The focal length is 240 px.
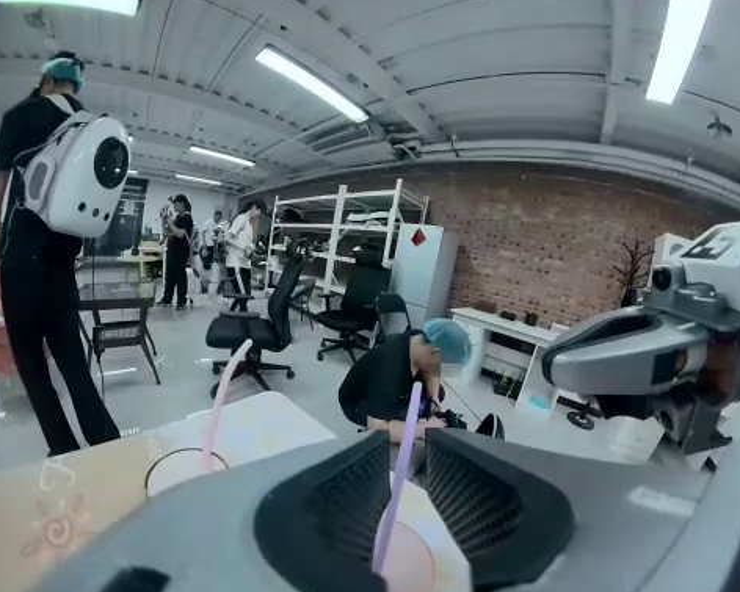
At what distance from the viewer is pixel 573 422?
1626mm

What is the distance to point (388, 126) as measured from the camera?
9.811 feet

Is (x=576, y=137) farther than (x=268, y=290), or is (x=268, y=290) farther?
(x=268, y=290)

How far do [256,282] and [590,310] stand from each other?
19.200 feet

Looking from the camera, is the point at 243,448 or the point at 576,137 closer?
the point at 243,448

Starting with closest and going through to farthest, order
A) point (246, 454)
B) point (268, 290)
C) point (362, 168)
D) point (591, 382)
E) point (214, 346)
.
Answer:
point (591, 382) < point (246, 454) < point (214, 346) < point (362, 168) < point (268, 290)

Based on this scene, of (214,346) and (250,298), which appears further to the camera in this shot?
(250,298)

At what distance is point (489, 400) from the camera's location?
2.053 meters

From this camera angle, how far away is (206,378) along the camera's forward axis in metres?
1.703

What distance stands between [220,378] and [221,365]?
0.376 feet

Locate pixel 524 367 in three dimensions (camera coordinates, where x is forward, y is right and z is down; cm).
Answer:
(222.6, 170.3, 77.9)

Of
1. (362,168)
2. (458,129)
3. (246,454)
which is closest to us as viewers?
(246,454)

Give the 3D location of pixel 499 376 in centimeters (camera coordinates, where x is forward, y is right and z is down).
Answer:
(246.9, 153.1, 95.6)

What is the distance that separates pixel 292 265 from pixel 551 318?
8.619 ft

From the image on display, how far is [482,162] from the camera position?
2648 millimetres

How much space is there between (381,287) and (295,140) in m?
2.972

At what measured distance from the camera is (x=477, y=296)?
272.6 cm

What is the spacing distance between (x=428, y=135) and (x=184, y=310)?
13.393 ft

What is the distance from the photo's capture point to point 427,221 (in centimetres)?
318.3

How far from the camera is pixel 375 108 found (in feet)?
8.596

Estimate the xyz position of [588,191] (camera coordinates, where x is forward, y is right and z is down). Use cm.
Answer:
(185.4, 230.2, -120.9)

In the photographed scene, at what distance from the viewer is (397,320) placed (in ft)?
8.563

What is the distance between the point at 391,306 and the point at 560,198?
2247mm
